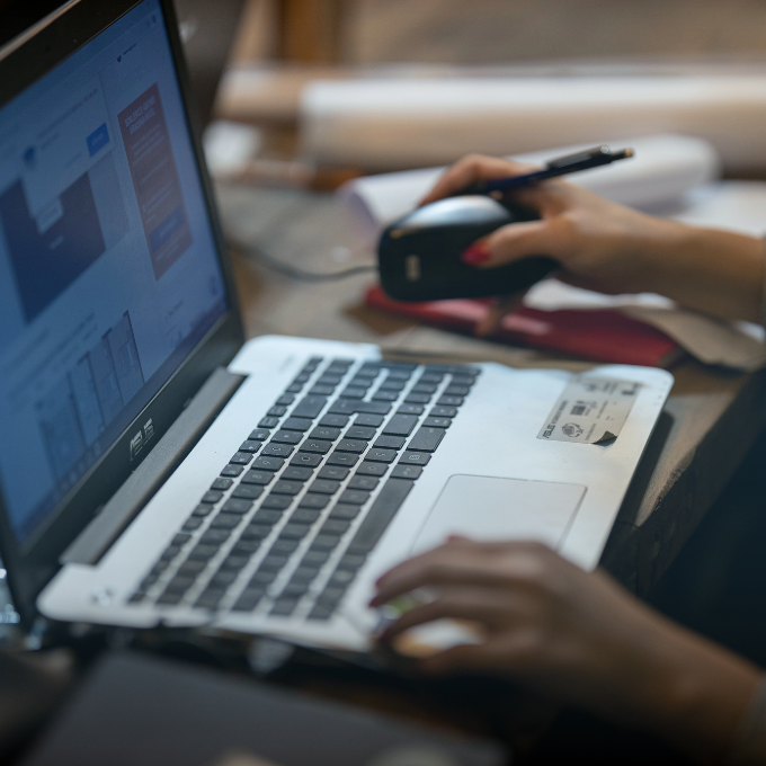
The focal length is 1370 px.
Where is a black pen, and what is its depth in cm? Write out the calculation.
Pixel: (549, 171)
Edge pixels: (454, 196), (630, 149)
Span in the image = √((630 - 454)² + (196 - 149)²) = 182 px
Real span ≈ 11.8 cm
Depth = focal length × real span / span in the image = 1370 × 11.8 / 182 = 88.8 cm
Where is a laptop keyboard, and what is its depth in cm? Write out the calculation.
Pixel: (311, 489)
Edge pixels: (159, 604), (473, 367)
Span in the image = √((473 - 159)² + (604 - 367)²) = 393 px
Real span ≈ 21.1 cm
Depth = focal length × real span / span in the image = 1370 × 21.1 / 393 = 73.6 cm
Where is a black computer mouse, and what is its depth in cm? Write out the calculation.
Pixel: (443, 249)
Edge pixels: (377, 258), (551, 258)
Span in the image = 551 - 377 = 174 px
Real span ≈ 11.3 cm
Depth = focal length × real span / span in the image = 1370 × 11.3 / 174 = 89.0 cm
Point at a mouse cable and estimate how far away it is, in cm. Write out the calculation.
Pixel: (295, 269)
Edge pixels: (232, 243), (375, 270)
Span in the image = √((375 - 232)² + (270 - 243)²) = 146 px
Real span ≈ 10.9 cm
Depth = focal length × real span / span in the image = 1370 × 10.9 / 146 = 102.3 cm
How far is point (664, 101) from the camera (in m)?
1.117
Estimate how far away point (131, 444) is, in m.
0.756
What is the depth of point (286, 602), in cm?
66.6
